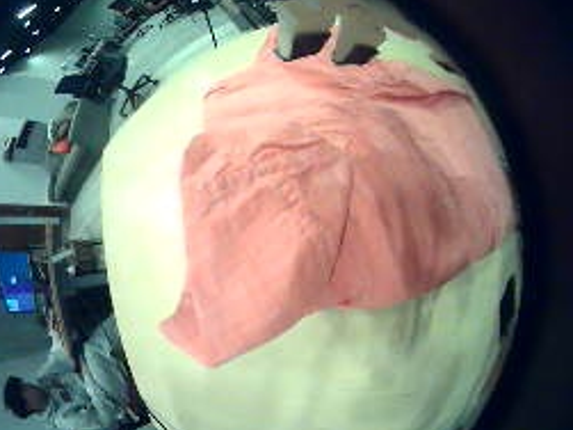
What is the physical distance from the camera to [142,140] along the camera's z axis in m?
0.226

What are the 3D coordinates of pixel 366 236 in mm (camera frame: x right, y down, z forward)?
(56, 13, 121)

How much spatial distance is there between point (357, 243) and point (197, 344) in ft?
0.396

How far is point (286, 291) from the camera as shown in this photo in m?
0.075

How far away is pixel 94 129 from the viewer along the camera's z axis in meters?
1.328

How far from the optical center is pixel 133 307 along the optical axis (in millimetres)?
178

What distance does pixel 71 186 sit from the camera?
141.9 cm

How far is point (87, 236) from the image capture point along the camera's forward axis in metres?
1.343

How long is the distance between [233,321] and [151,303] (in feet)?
0.689

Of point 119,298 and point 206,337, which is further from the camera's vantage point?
point 119,298

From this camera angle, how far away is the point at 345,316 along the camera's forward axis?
0.459 feet

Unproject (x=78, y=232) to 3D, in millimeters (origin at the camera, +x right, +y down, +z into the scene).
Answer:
(-3409, 44, 1461)

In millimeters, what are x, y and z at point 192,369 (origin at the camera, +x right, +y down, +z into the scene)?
(-108, 208, 145)

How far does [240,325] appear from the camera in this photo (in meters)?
0.070

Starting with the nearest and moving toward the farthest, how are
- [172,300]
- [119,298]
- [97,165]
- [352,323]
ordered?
[352,323] → [172,300] → [119,298] → [97,165]

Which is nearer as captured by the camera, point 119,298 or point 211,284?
point 211,284

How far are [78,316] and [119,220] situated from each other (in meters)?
1.743

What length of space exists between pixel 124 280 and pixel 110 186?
0.691ft

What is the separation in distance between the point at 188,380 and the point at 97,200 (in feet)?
8.847

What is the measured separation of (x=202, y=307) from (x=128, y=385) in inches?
49.35

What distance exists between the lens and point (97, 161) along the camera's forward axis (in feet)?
5.047

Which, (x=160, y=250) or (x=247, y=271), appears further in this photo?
(x=160, y=250)

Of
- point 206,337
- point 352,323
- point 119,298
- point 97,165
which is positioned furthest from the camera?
point 97,165
